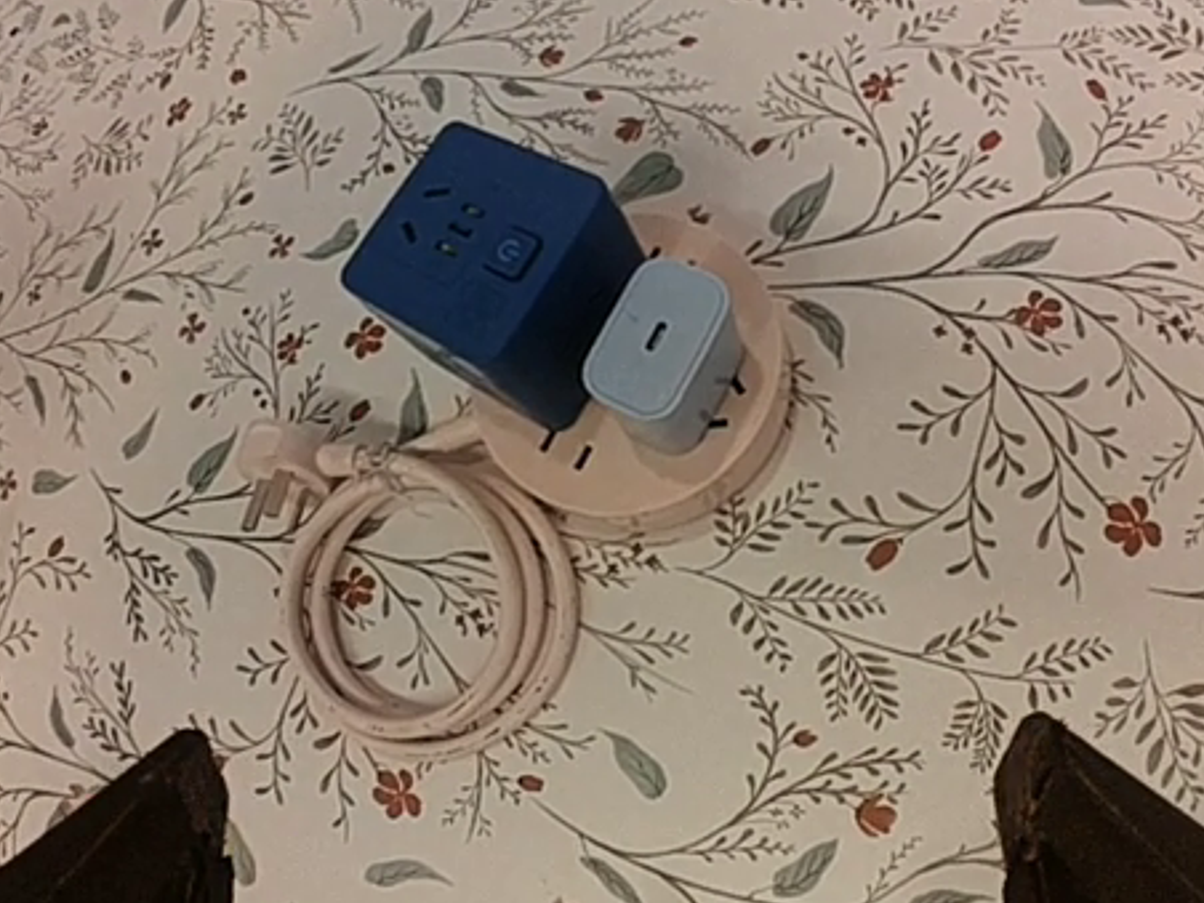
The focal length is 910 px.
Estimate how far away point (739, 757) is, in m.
0.249
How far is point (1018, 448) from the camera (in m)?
0.261
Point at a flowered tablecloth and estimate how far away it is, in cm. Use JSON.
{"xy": [1024, 86], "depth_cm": 30.8}
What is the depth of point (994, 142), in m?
0.302
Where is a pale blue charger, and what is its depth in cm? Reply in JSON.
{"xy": [656, 352], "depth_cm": 23.0}
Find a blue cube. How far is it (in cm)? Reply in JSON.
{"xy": [486, 273], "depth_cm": 23.4}
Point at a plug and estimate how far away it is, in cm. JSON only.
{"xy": [265, 478], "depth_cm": 29.7}
